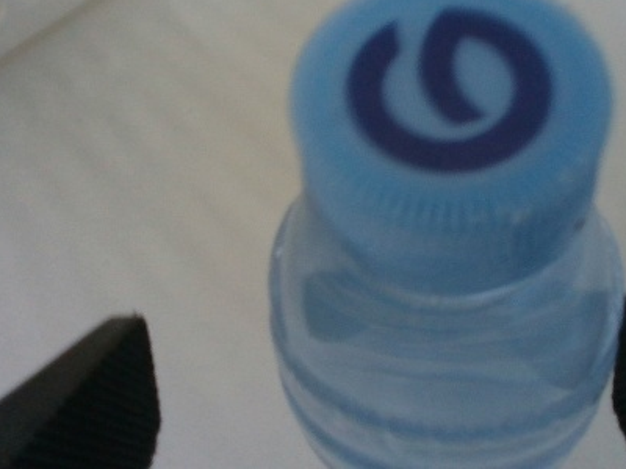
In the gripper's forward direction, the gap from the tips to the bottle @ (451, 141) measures 5.0 in.
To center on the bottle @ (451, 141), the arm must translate right.
